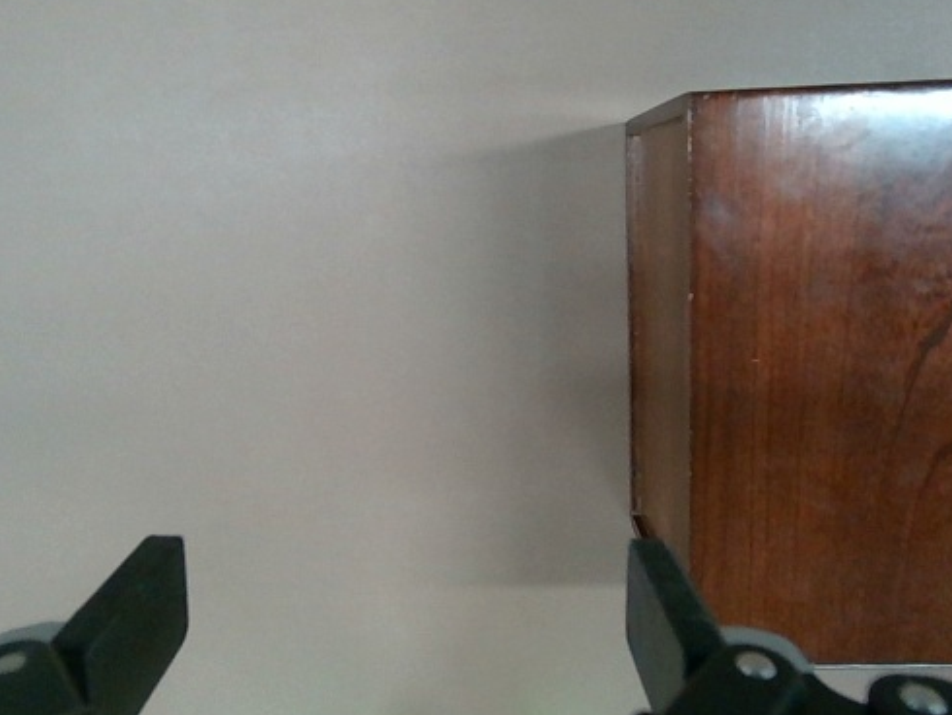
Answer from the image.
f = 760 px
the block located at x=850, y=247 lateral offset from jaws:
9 in right
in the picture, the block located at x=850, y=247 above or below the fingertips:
above
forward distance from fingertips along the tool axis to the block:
10 in
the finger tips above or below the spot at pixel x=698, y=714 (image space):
above
